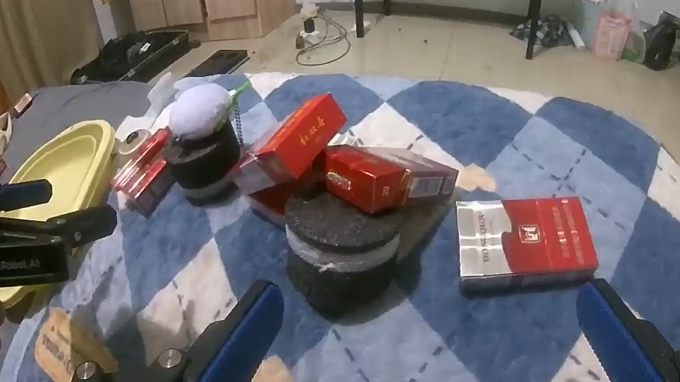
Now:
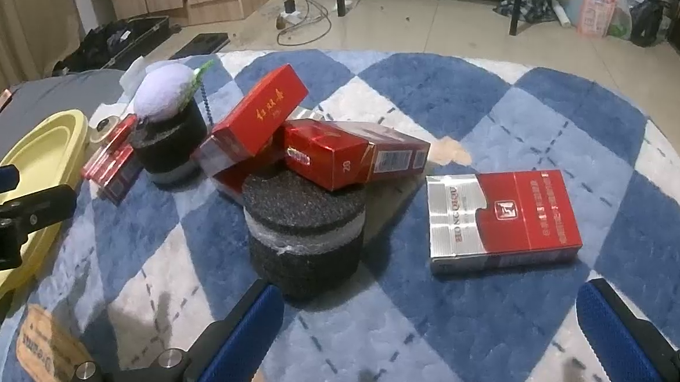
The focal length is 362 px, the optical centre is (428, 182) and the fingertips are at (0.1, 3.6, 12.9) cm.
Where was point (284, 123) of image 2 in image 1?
[325, 149]
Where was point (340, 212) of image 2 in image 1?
[379, 233]
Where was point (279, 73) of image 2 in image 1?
[320, 101]
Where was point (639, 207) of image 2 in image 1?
[650, 230]
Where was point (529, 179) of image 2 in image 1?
[550, 205]
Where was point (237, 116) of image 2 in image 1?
[282, 141]
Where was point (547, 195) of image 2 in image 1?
[567, 220]
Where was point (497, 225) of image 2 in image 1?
[521, 248]
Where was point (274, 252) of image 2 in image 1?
[316, 269]
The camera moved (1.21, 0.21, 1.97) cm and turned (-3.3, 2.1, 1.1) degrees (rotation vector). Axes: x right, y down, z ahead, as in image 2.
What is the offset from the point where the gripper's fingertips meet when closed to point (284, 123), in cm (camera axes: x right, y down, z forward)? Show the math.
Same point in image 1: (325, 149)
Lens distortion: too large to triangulate
Estimated depth: about 22.3 cm
Right of the camera: about -9.5 cm
Down from the camera: about -3.8 cm
Offset = (right, down, depth) - fingertips = (-9.5, -3.8, 22.3) - (0.1, 3.6, 12.9) = (-9.6, -7.4, 9.4) cm
Between the fingers? no
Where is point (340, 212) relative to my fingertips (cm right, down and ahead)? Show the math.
Same point in image 1: (379, 233)
Lens distortion: small
Corrected for the turn = (379, 233) rotated by (3.3, -2.1, -1.1) degrees = (367, 213)
Parallax in x = 367 - 340 = 27 px
Pixels from centre = 367 - 428 = -61 px
Depth = (focal length * move right - pixels from centre * move ahead) / parallax = (362 * 1.21 - (-61) * 1.97) / 27 = (438.02 - (-120.17)) / 27 = 558.19 / 27 = 20.7 cm
Right of the camera: about -5.2 cm
Down from the camera: about 1.8 cm
Offset = (right, down, depth) - fingertips = (-5.2, 1.8, 20.7) - (0.1, 3.6, 12.9) = (-5.3, -1.8, 7.8) cm
Between the fingers? no
